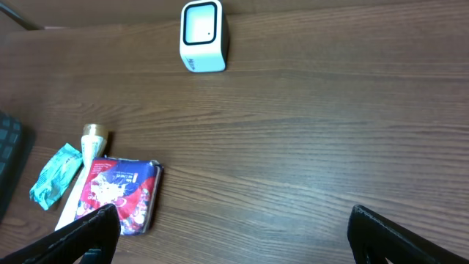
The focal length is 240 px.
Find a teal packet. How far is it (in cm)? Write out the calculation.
Pixel: (61, 168)
Edge pixels: (43, 168), (69, 184)
Size in the image = sqrt((69 - 43)**2 + (184 - 168)**2) = 31 px
Real size ~ 6.5 cm
Distance = focal length * real size / size in the image = 240 * 6.5 / 31 = 50.3 cm
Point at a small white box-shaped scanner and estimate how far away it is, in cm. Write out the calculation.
Pixel: (204, 41)
Edge pixels: (180, 36), (229, 36)
Size in the image = 229 - 180 = 49 px
Real size ~ 10.0 cm
Distance = focal length * real size / size in the image = 240 * 10.0 / 49 = 49.0 cm
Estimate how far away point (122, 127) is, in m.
0.53
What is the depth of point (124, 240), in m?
0.43
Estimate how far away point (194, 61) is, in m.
0.49
